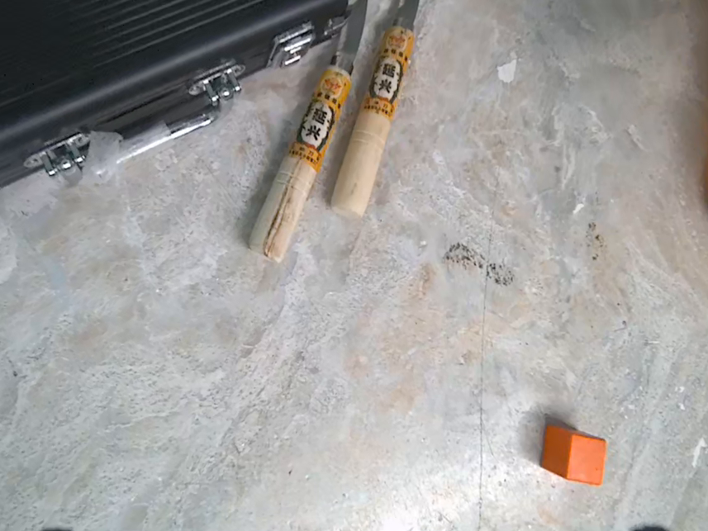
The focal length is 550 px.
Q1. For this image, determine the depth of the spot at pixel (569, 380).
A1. around 16.6 in

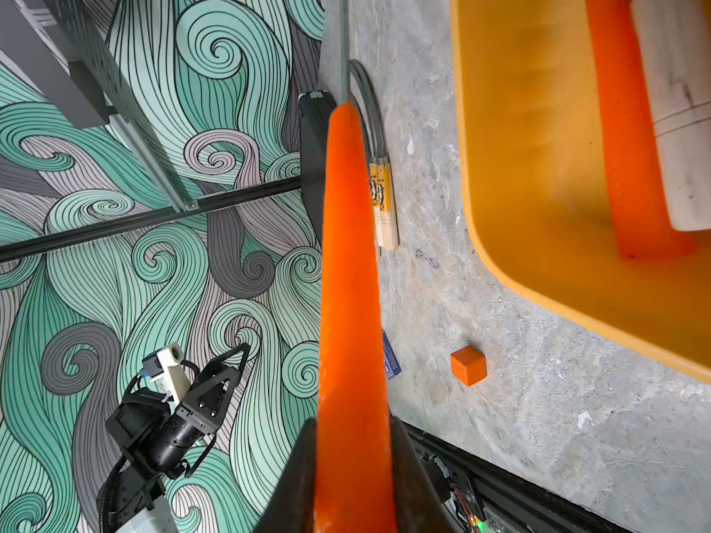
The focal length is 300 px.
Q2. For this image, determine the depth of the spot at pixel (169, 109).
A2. around 22.6 in

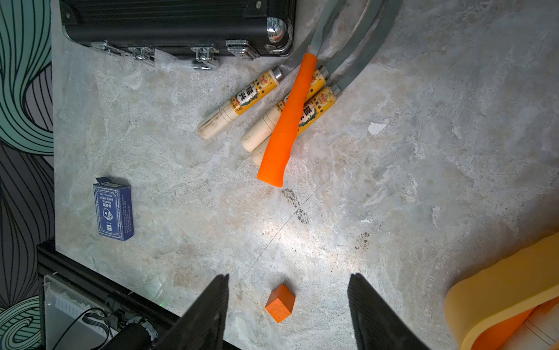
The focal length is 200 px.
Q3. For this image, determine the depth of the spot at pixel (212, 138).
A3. around 11.8 in

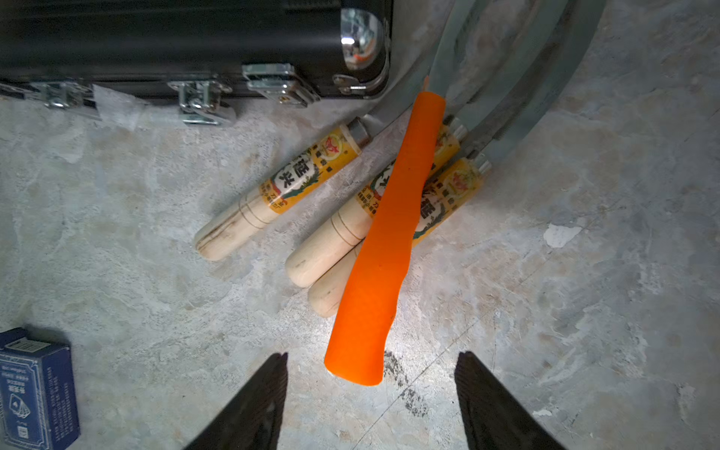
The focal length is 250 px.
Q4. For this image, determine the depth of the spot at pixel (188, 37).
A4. around 4.6 in

